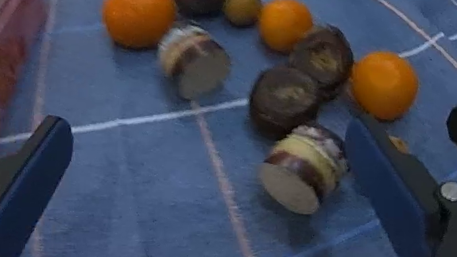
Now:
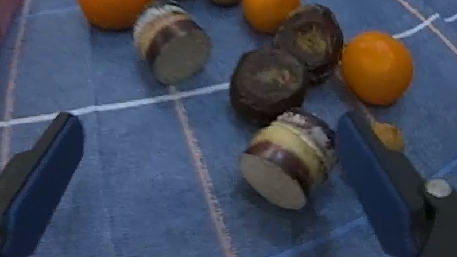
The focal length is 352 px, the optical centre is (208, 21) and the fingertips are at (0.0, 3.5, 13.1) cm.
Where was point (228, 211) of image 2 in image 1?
[247, 216]
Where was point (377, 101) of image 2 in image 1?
[384, 116]
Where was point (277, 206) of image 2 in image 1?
[292, 212]
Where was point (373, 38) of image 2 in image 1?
[381, 57]
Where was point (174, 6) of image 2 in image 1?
[196, 27]
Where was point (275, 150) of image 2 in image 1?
[292, 160]
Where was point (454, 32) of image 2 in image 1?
out of view
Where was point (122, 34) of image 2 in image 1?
[145, 52]
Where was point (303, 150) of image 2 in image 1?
[318, 159]
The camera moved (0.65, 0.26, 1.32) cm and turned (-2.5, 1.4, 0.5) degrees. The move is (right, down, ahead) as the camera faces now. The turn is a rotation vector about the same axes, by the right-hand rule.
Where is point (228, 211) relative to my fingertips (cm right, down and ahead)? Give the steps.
Same point in image 1: (247, 216)
Lens distortion: too large to triangulate
Depth ≈ 12.4 cm
Right of the camera ≈ 0.8 cm
Down from the camera ≈ 7.5 cm
Offset = (right, down, depth) - fingertips = (0.8, 7.5, 12.4) - (0.0, 3.5, 13.1) = (0.8, 4.0, -0.7) cm
Would closing now pinch that exact spot? no
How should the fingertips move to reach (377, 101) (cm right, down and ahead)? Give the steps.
Same point in image 1: (384, 116)
Lens distortion: too large to triangulate
Depth ≈ 15.7 cm
Right of the camera ≈ 8.4 cm
Down from the camera ≈ 4.0 cm
Offset = (right, down, depth) - fingertips = (8.4, 4.0, 15.7) - (0.0, 3.5, 13.1) = (8.4, 0.5, 2.6) cm
Would closing now pinch that exact spot? no
